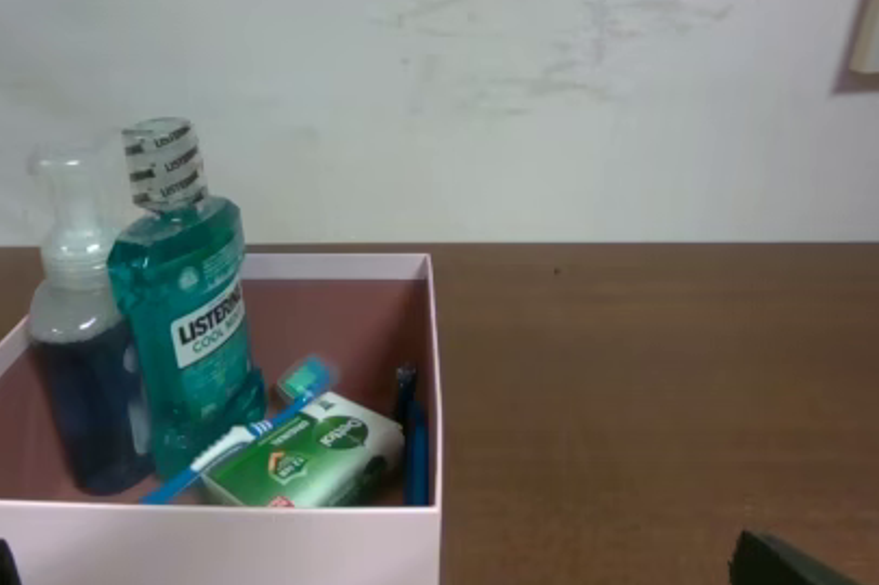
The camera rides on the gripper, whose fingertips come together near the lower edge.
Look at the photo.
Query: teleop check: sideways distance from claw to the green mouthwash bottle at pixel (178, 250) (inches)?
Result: 3.1 to the left
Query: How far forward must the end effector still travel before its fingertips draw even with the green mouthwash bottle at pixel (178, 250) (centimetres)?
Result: 21.4
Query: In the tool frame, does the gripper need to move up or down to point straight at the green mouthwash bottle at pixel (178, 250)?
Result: down
